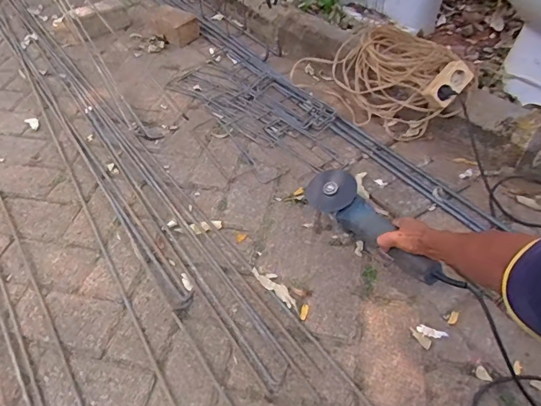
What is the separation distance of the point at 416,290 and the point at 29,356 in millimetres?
686

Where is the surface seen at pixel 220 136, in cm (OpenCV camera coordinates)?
(-13.2, -17.4, 108.5)

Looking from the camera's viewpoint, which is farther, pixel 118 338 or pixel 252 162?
pixel 252 162

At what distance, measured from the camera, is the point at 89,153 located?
1.04 metres

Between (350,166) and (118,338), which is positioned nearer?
(118,338)

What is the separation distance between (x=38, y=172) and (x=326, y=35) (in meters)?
0.88

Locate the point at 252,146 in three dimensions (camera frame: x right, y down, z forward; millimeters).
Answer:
(-47, -144, 1050)

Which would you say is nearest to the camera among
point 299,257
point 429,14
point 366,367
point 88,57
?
point 366,367

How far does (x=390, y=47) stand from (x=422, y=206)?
483 mm

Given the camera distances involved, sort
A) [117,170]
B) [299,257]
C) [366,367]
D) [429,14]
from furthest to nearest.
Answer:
[429,14] > [117,170] > [299,257] > [366,367]

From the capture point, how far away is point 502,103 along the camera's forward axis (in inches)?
38.65

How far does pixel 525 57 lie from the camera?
1.01m

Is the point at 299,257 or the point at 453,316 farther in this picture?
the point at 299,257

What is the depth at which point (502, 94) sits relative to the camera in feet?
3.42

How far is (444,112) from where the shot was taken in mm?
989

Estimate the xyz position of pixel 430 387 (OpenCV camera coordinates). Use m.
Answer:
(0.245, 0.282, 0.646)

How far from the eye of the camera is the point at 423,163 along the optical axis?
978 mm

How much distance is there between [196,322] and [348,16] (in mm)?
1167

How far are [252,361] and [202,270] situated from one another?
20.8 cm

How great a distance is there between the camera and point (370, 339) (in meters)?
0.71

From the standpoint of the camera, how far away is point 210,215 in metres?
0.90

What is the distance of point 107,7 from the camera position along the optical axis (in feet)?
4.93

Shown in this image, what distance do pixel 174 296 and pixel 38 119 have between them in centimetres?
72.7
